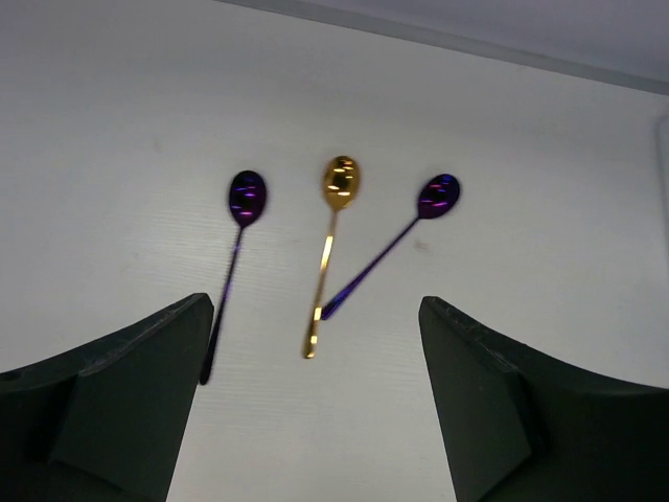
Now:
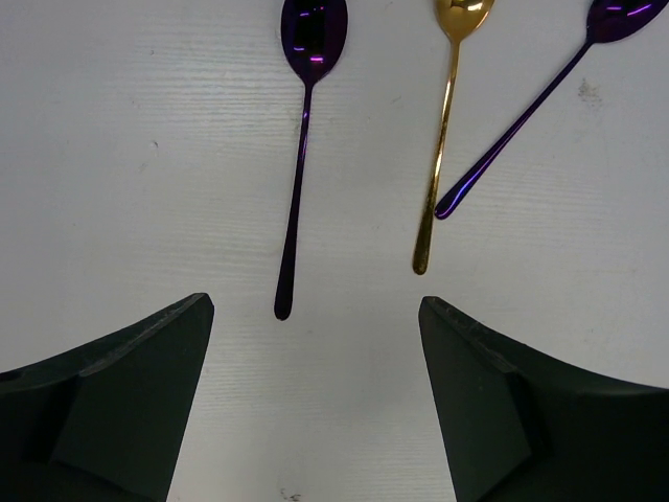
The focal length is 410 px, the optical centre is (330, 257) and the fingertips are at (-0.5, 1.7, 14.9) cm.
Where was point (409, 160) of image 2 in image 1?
[303, 279]
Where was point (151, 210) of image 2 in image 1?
[124, 297]
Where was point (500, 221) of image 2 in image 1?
[365, 324]
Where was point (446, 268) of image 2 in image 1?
[327, 355]
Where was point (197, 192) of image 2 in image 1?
[157, 288]
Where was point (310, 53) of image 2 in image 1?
[243, 210]
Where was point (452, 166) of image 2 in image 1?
[332, 285]
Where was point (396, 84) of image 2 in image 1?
[296, 232]
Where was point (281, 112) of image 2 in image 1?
[221, 242]
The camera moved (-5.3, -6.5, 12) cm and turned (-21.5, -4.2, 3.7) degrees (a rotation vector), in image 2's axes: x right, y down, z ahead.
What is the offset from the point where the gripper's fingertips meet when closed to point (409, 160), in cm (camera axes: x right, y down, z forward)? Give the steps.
Same point in image 1: (303, 279)
Lens distortion: small
With the camera's turn undone = (303, 279) rotated by (21.5, 4.2, -3.7) degrees = (329, 121)
Disparity in x = 329 - 409 = -80 px
Pixels from centre = 329 - 330 = -1 px
Depth = (focal length * move right - pixels from centre * move ahead) / disparity = (410 * (-5.3) - (-1) * 12) / (-80) = (-2173 - (-12)) / (-80) = -2161 / (-80) = 27.0 cm
Right of the camera = (x - centre x) * depth / focal length = (409 - 330) * 27.0 / 410 = 5.2 cm
Down from the camera = (y - centre y) * depth / focal length = (160 - 257) * 27.0 / 410 = -6.4 cm
From the fingertips = (right, down, depth) - fingertips = (5.2, -6.4, 27.0) - (-0.5, 1.7, 14.9) = (5.7, -8.1, 12.1) cm
Would the fingertips close on that exact spot? no
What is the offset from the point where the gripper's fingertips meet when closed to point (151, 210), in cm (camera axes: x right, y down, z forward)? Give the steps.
Same point in image 1: (124, 297)
Lens distortion: small
With the camera's turn undone = (124, 297) rotated by (21.5, 4.2, -3.7) degrees = (153, 154)
Disparity in y = 154 - 210 = -56 px
Pixels from centre = 154 - 257 = -103 px
Depth = (focal length * move down - pixels from centre * move ahead) / disparity = (410 * (-6.5) - (-103) * 12) / (-56) = (-2665 - (-1236)) / (-56) = -1429 / (-56) = 25.5 cm
Right of the camera = (x - centre x) * depth / focal length = (151 - 330) * 25.5 / 410 = -11.1 cm
Down from the camera = (y - centre y) * depth / focal length = (210 - 257) * 25.5 / 410 = -2.9 cm
From the fingertips = (right, down, depth) - fingertips = (-11.1, -2.9, 25.5) - (-0.5, 1.7, 14.9) = (-10.6, -4.6, 10.6) cm
Would the fingertips close on that exact spot? no
